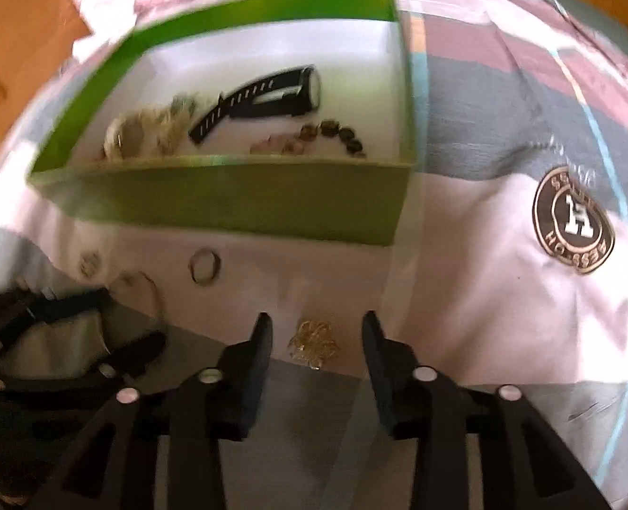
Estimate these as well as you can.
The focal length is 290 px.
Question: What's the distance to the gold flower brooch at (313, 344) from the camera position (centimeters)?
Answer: I'd estimate 14.4 cm.

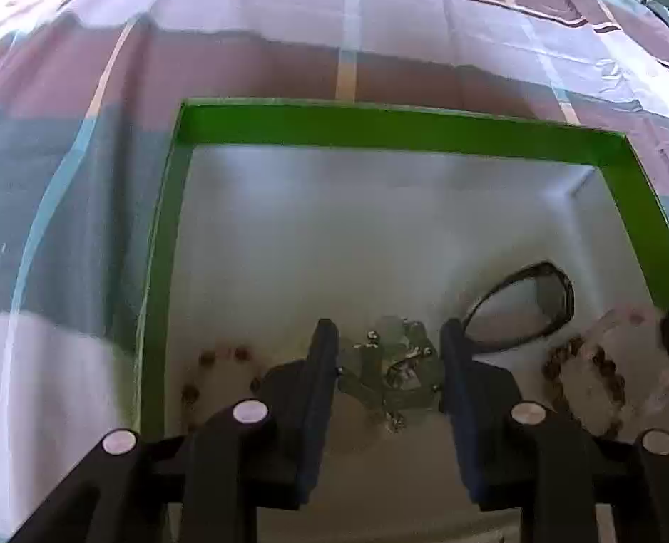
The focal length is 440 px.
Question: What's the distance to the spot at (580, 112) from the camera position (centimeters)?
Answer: I'd estimate 34.1 cm.

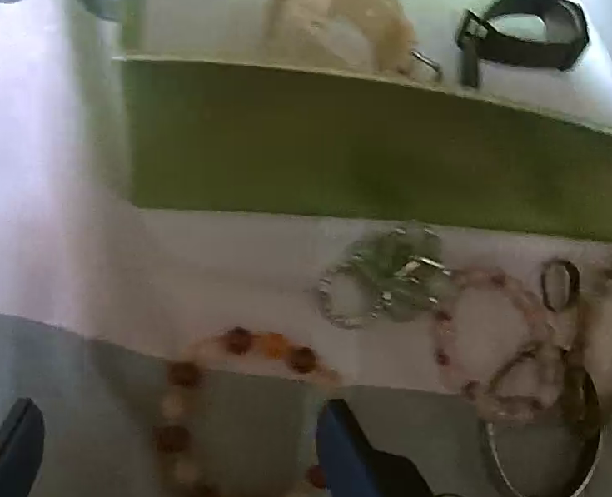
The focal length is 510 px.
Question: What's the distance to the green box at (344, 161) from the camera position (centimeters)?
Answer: I'd estimate 13.7 cm.

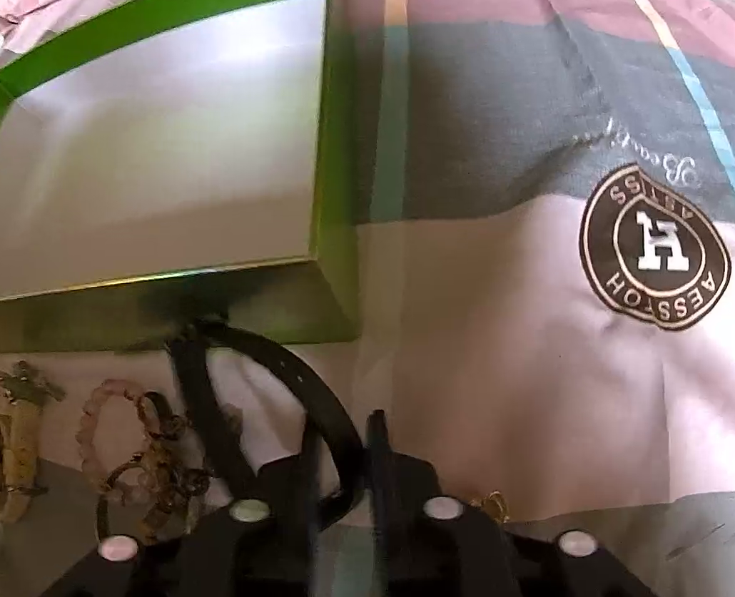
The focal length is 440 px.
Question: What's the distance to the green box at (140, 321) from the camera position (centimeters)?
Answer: I'd estimate 14.6 cm.

